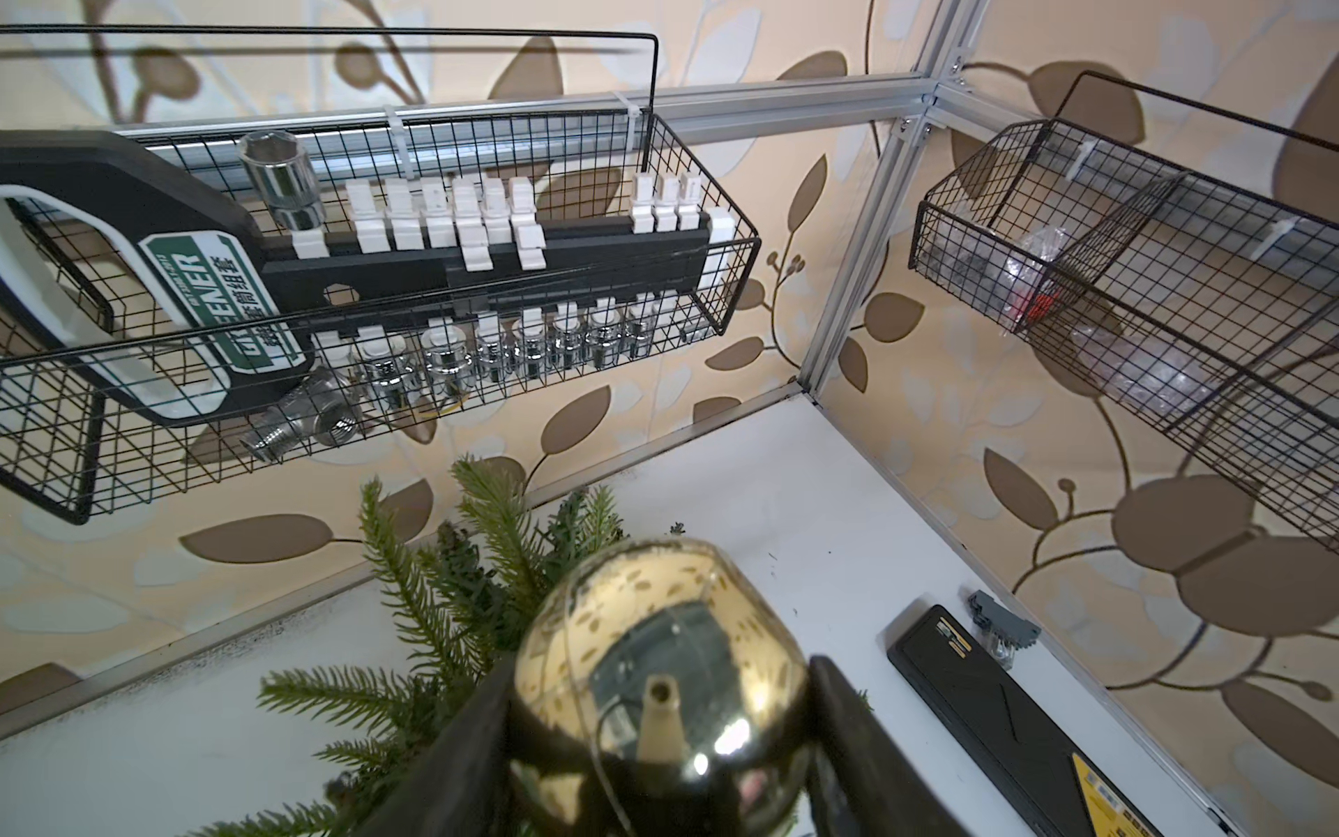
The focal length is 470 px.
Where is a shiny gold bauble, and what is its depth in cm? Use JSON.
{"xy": [657, 739], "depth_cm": 6.7}
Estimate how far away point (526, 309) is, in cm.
27.0
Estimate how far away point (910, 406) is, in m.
0.70
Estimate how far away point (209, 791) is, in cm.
40.3
